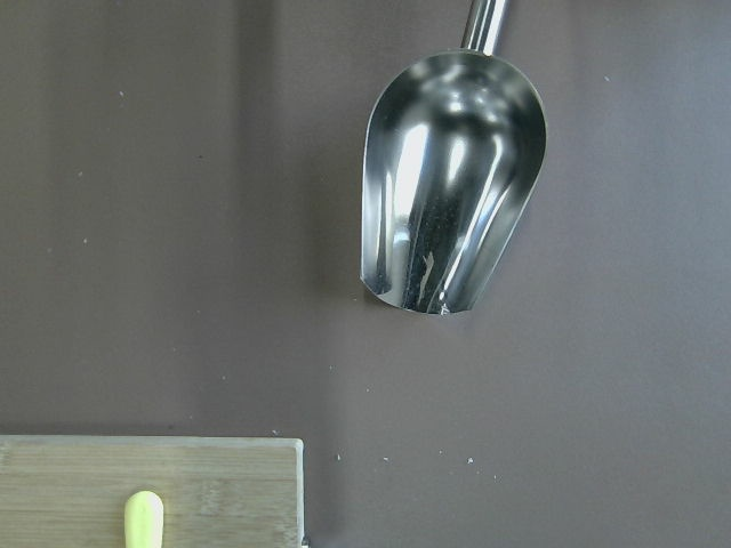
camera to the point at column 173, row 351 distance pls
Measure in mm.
331
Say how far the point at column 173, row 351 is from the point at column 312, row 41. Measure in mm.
212
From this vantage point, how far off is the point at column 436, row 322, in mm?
323
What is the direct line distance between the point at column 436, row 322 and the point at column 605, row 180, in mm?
133
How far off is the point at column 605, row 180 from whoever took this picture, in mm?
318
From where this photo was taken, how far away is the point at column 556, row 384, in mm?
320
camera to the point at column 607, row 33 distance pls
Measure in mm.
318
